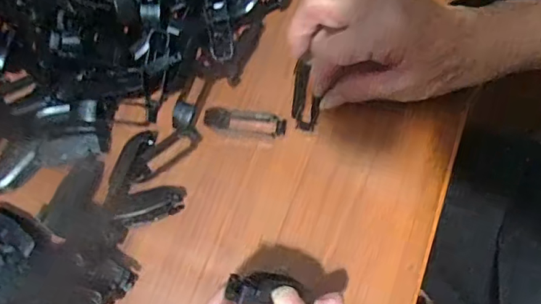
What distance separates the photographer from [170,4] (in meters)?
0.357

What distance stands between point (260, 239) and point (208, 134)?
0.086 m

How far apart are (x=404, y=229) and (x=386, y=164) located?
4.5cm

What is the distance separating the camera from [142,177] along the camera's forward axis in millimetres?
336

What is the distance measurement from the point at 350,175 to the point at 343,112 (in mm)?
44

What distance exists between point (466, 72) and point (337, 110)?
0.281ft

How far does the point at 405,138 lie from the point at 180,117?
0.524ft

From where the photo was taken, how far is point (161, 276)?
1.034 ft

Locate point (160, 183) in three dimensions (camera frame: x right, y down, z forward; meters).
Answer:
(-0.075, 0.021, 0.337)

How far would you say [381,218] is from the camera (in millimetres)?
323

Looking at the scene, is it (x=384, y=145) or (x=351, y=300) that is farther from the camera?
(x=384, y=145)

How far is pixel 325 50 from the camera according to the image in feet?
1.023

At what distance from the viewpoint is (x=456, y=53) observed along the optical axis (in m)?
0.303

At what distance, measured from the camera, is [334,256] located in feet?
1.035

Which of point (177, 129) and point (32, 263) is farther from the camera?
point (177, 129)

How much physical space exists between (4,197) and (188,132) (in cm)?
13.4

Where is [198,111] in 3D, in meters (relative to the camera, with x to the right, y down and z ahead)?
(-0.053, -0.030, 0.359)

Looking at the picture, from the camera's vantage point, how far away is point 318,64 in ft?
1.047

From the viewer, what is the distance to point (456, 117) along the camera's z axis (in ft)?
1.080

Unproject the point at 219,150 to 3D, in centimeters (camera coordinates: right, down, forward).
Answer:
(-3.6, -0.1, 35.0)
